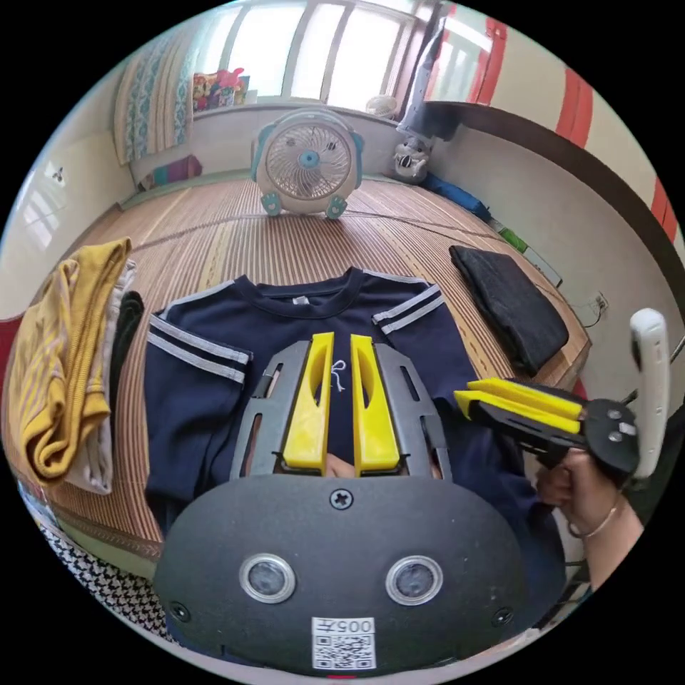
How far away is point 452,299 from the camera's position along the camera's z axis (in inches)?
15.50

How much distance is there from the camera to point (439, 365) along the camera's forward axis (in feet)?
0.936

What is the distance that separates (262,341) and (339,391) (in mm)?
128

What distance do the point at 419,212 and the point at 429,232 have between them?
0.223 meters

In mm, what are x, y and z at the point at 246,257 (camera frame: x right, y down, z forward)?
(-205, -186, 363)

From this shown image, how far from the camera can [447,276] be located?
0.441 meters

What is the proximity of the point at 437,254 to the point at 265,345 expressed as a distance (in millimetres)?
509

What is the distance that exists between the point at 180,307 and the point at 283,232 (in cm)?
30.9

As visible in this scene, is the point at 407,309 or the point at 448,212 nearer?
the point at 407,309

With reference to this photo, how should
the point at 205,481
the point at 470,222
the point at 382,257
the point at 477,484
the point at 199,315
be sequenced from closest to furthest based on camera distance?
the point at 205,481
the point at 477,484
the point at 199,315
the point at 382,257
the point at 470,222

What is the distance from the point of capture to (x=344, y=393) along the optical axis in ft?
0.829

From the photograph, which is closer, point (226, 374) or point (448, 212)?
point (226, 374)

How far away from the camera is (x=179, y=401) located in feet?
0.617

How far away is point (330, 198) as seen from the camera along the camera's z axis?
474 millimetres

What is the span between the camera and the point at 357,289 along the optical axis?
1.113 ft

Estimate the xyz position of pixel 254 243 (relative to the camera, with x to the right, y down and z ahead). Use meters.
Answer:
(-0.207, -0.235, 0.394)

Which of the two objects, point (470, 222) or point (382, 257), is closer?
point (382, 257)

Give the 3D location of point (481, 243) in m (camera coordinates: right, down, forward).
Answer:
(0.587, -0.444, 0.678)

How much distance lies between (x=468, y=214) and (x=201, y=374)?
147.3 cm

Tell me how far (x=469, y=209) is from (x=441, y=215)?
0.506m

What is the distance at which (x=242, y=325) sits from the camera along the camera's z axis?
27.2 centimetres

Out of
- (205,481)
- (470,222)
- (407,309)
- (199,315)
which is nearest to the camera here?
(205,481)

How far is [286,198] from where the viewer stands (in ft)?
1.475
